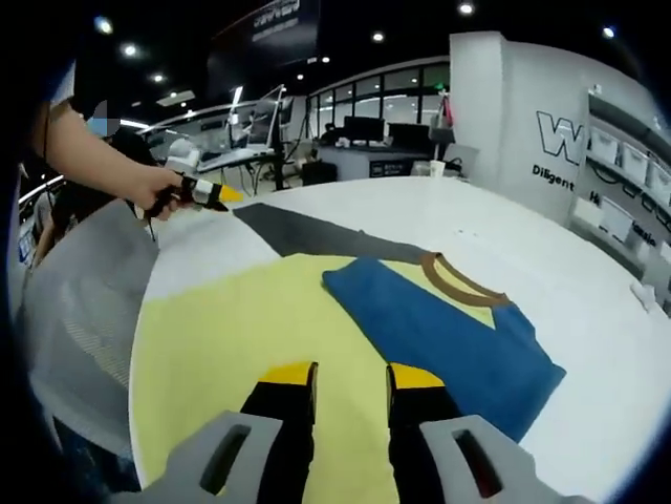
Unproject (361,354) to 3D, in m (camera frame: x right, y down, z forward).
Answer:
(0.013, 0.083, 0.189)

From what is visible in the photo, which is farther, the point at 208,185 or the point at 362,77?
the point at 362,77

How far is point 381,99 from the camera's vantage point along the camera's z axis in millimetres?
3626

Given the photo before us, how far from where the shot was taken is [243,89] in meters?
4.16

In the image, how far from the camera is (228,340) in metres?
0.19

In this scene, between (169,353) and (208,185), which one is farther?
(208,185)

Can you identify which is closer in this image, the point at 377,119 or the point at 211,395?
the point at 211,395

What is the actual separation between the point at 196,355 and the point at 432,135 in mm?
2788

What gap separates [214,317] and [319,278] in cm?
14.0

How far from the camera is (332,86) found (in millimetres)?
4354

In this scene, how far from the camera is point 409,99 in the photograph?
10.249 feet

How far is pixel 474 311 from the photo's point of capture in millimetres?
227

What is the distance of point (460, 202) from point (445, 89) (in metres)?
3.40

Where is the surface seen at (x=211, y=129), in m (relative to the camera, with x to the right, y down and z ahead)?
(-3.756, -3.663, 4.460)

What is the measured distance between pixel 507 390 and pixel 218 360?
0.27 metres

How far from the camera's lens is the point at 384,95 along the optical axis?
3512 mm

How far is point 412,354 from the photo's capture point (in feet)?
0.61

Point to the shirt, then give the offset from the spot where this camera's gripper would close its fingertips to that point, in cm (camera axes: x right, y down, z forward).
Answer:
(315,326), offset (-4.4, 0.9, 9.0)
